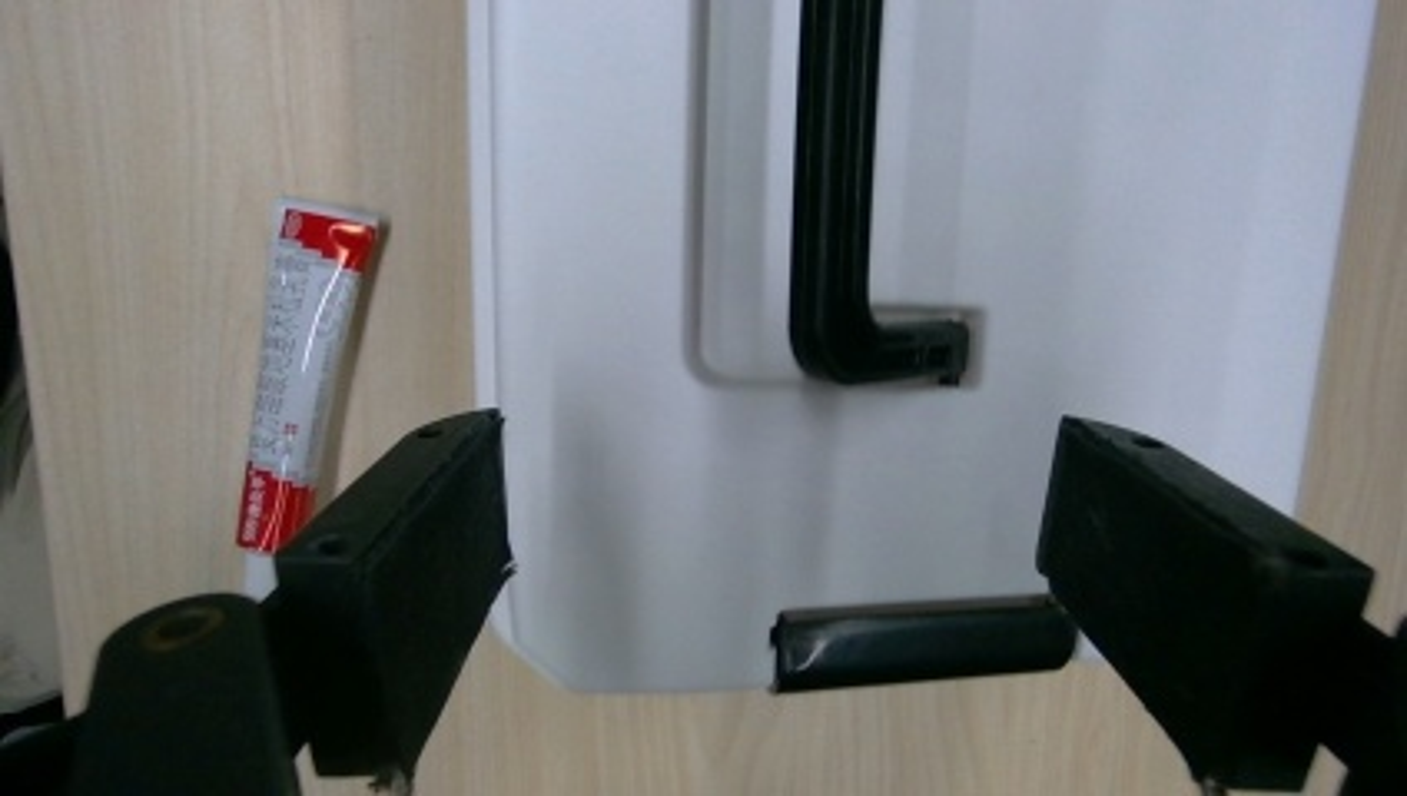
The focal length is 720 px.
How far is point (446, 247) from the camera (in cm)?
25.6
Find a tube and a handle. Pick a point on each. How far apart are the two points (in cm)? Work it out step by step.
Tube: at (300, 383), depth ≈ 23.8 cm
Handle: at (841, 213), depth ≈ 12.2 cm
Gap across the image ≈ 15.9 cm
Depth gap = 23.8 - 12.2 = 11.6 cm
Distance = √(gap across the image² + depth gap²) = √(15.9² + 11.6²) = 19.7 cm
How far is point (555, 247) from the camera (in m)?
0.124
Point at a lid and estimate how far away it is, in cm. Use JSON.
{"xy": [997, 200], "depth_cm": 13.9}
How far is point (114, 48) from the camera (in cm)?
22.8
